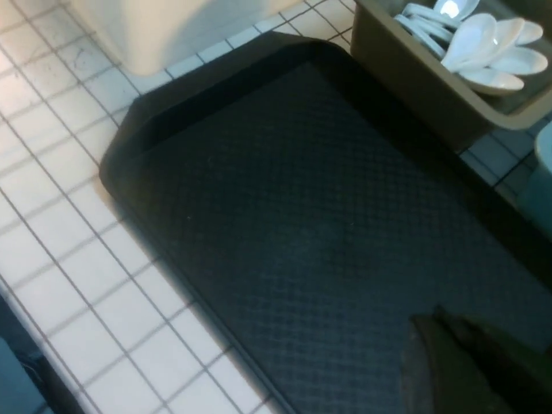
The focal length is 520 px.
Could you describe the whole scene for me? A large, empty black tray with a textured surface lies on a white tiled surface with dark grout lines. Behind it are a pale container and a brownish bin holding white spoons, with part of a light blue object at the right edge. A dark, blurry shape, possibly part of the gripper, shows at the lower right.
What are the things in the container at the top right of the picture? White spoons
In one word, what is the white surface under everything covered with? Tiles
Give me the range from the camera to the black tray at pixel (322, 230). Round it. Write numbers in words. forty-seven centimetres
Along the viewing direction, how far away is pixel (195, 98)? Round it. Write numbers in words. forty-seven centimetres
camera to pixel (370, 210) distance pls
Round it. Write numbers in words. forty-nine centimetres
